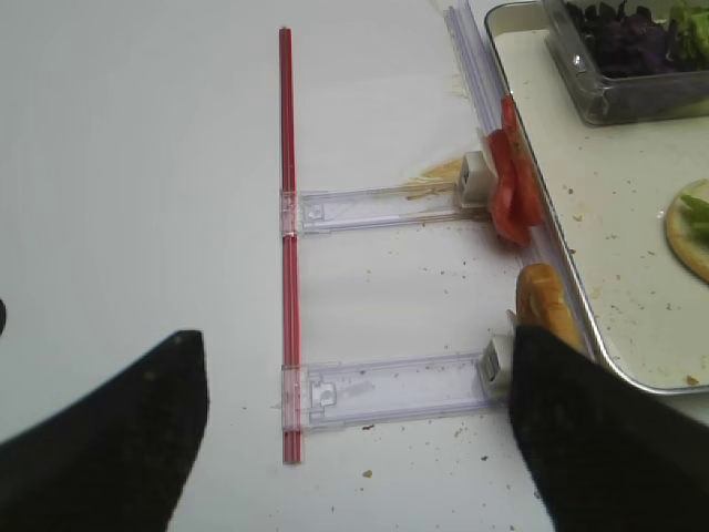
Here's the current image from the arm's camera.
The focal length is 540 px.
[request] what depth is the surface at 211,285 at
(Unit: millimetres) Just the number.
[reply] 379
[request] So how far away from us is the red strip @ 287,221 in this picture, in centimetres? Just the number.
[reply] 40.6
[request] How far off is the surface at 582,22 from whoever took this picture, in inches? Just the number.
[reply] 18.5
